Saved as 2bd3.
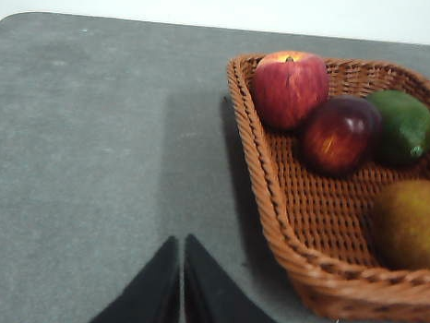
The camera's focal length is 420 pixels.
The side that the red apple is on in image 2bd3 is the right.
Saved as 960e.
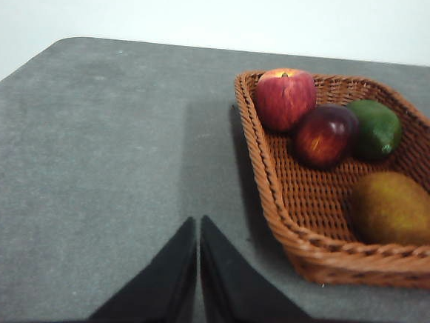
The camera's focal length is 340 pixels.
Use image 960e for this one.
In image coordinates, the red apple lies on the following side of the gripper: right.
